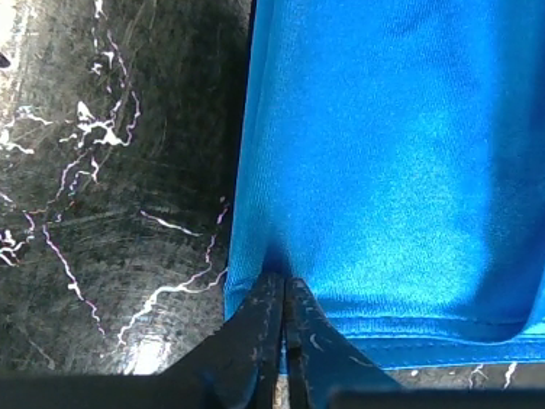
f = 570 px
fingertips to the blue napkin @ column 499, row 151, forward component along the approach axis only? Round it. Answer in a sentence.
Only counting the approach direction, the blue napkin @ column 499, row 151 is forward of the fingertip plane by 1 inch.
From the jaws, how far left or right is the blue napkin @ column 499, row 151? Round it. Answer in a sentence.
The horizontal offset in the image from the tool tip to the blue napkin @ column 499, row 151 is 2 inches to the right.
